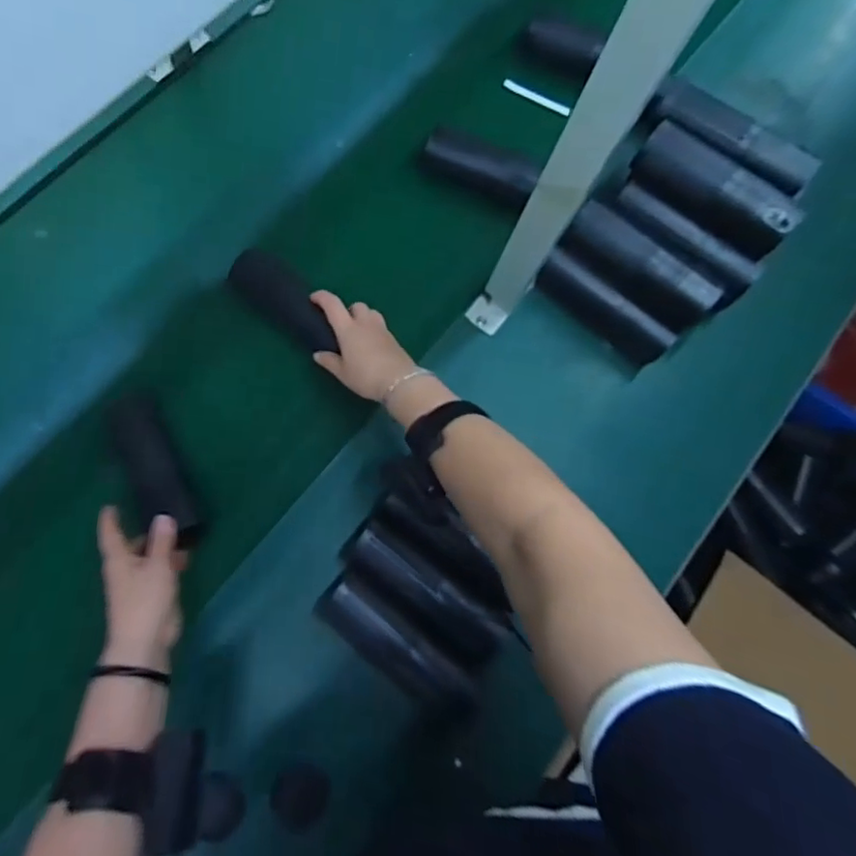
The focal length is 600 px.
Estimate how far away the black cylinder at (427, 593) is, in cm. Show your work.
Opposite edges: (356, 534), (498, 650)
Real size ≈ 17.7 cm
Size in the image = √((498 − 356)² + (650 − 534)²) = 183 px
Distance = focal length × real size ÷ size in the image = 600 × 17.7 ÷ 183 = 58.0 cm
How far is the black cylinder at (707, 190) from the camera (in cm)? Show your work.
Opposite edges: (643, 144), (785, 237)
Real size ≈ 16.7 cm
Size in the image = √((785 − 643)² + (237 − 144)²) = 170 px
Distance = focal length × real size ÷ size in the image = 600 × 16.7 ÷ 170 = 58.9 cm
